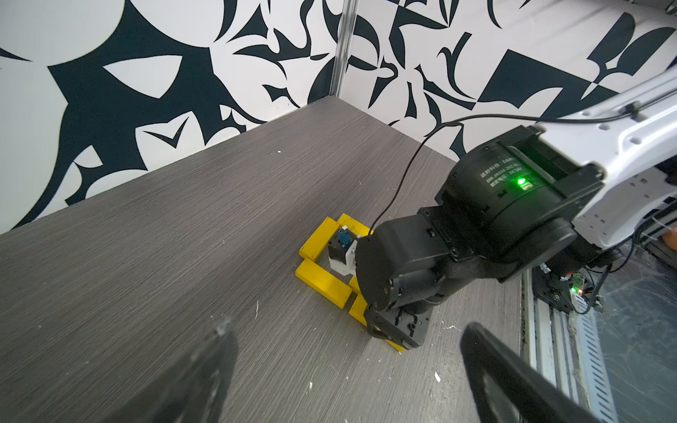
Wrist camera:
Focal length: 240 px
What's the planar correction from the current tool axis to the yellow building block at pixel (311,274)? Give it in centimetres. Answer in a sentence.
Move the gripper 5.1 cm left and 17.2 cm down.
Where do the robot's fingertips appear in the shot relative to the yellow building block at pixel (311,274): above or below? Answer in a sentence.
The robot's fingertips appear below the yellow building block at pixel (311,274) in the shot.
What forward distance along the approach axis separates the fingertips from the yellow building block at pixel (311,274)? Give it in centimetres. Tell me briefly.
22.4 cm.
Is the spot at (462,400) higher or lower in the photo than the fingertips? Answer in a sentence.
In the photo, the spot at (462,400) appears lower than the fingertips.
